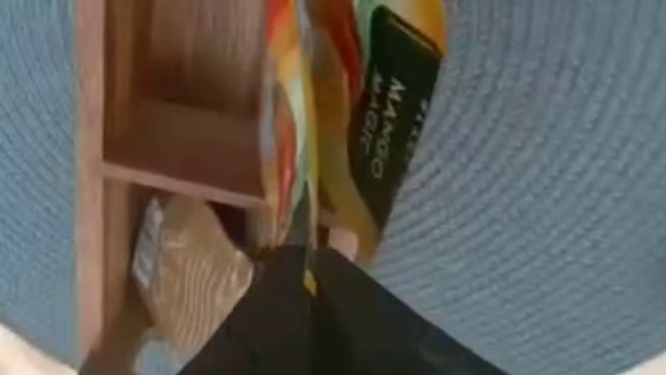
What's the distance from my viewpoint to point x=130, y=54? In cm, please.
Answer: 17.1 centimetres.
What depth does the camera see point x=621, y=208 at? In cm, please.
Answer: 21.8 centimetres.
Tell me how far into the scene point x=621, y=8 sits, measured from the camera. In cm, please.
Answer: 18.2 centimetres.
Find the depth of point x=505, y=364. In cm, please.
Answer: 26.3 centimetres.
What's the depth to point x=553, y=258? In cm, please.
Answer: 23.2 centimetres.
